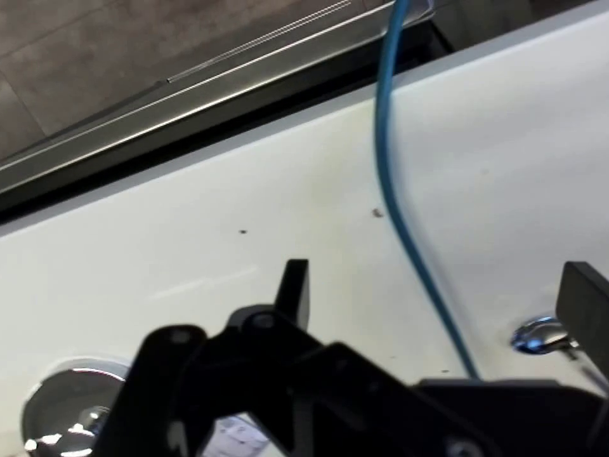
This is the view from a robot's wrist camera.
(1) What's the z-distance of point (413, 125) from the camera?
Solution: 29 cm
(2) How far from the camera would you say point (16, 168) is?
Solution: 40 cm
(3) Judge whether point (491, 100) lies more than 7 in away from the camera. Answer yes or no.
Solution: yes
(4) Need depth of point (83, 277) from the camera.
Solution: 39 cm
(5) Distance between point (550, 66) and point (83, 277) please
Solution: 37 cm
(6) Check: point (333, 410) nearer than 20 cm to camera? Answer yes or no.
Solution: yes
